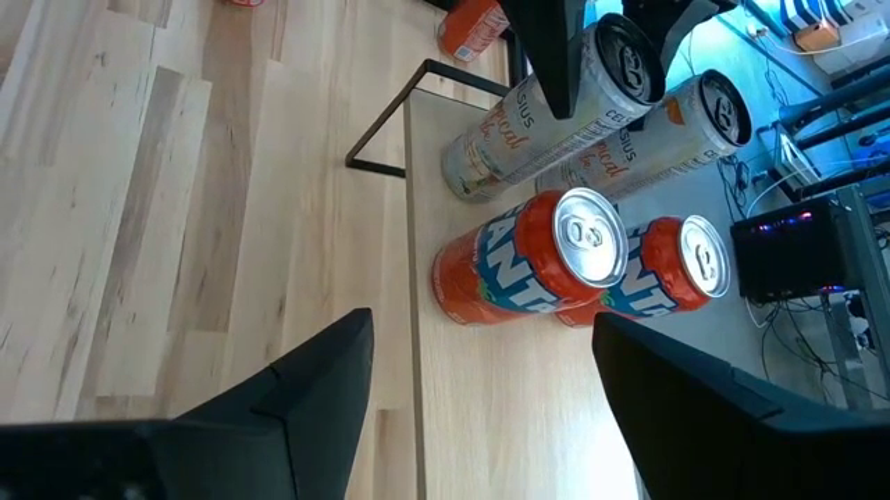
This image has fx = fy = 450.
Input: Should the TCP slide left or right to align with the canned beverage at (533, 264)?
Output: Right, judging by the image.
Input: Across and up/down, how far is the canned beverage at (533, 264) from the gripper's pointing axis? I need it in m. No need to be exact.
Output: Move 0.03 metres to the right and 0.03 metres down.
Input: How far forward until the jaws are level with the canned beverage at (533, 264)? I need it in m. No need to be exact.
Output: It's 0.11 metres.
